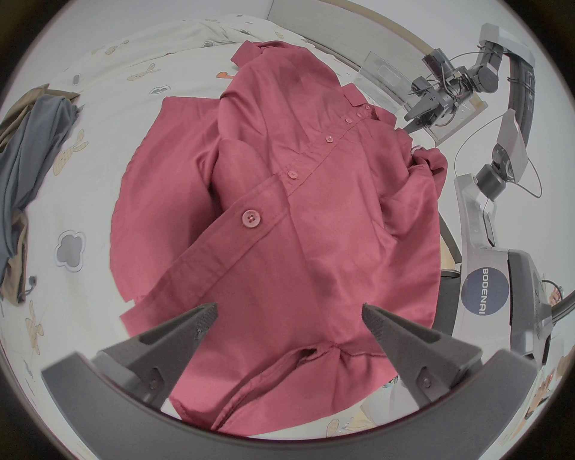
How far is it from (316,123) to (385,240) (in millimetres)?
200

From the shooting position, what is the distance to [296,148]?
0.577 ft

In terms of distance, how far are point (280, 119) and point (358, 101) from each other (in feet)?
0.93

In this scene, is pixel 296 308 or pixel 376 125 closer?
pixel 296 308

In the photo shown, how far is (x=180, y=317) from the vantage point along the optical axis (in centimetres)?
6.3

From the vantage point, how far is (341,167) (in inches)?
7.49

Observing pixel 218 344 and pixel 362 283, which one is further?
pixel 362 283

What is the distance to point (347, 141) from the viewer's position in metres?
0.22

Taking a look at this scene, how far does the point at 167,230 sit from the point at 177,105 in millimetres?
167

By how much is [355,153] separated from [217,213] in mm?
215

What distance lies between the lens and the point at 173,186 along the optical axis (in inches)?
4.58

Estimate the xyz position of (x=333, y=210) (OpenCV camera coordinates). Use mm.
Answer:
(48, -22, 159)

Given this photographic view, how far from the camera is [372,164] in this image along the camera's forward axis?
221 mm

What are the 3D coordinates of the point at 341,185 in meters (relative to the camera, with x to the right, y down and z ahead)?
(0.065, -0.055, 0.178)

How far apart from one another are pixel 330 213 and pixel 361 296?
3.74 inches

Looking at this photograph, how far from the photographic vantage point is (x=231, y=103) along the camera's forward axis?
5.20 inches

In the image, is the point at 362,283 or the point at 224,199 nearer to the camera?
the point at 224,199

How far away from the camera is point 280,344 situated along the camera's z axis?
10.3 centimetres

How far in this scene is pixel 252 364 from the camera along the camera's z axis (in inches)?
3.72

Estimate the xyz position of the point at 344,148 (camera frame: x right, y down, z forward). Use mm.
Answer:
(85, -124, 209)

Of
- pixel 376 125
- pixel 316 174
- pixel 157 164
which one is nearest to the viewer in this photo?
pixel 157 164

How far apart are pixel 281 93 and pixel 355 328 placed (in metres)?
0.30

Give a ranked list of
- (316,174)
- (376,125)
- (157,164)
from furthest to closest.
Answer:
(376,125) → (316,174) → (157,164)
